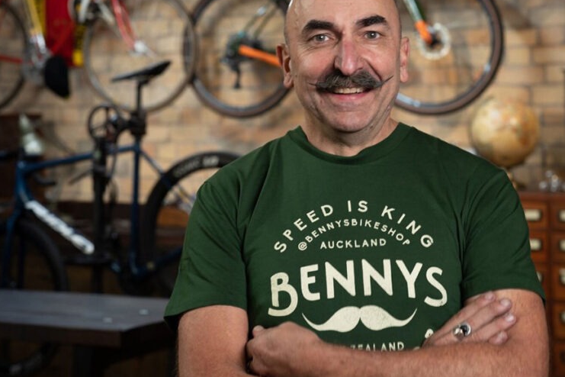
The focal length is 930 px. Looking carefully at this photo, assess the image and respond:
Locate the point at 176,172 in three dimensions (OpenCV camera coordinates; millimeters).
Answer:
(-547, -85, 4822)

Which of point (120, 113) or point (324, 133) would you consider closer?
point (324, 133)

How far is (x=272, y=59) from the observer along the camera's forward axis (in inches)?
200

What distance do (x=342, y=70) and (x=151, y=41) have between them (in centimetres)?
403

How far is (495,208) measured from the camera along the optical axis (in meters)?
1.69

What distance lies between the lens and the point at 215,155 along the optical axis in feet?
15.6

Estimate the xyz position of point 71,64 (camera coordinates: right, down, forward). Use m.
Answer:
(-1.29, -0.76, 5.73)

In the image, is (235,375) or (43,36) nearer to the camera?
(235,375)

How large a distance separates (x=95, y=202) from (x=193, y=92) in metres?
1.04

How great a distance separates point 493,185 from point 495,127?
9.06 feet

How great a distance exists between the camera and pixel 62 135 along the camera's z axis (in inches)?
228

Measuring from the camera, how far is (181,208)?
5013mm

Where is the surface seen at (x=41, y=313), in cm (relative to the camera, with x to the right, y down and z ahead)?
(-78, 40, 303)

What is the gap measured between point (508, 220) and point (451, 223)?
0.11 m

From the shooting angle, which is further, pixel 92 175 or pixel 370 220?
pixel 92 175

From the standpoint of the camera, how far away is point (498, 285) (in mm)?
1631

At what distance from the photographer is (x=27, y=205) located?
5.00 metres

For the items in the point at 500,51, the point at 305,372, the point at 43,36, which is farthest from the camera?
the point at 43,36

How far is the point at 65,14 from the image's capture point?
5640 mm

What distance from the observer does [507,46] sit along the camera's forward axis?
4929 millimetres

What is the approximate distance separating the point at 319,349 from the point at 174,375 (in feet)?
1.77

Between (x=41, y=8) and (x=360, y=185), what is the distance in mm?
4433

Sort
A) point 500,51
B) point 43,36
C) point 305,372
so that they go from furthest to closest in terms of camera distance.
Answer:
point 43,36 > point 500,51 > point 305,372
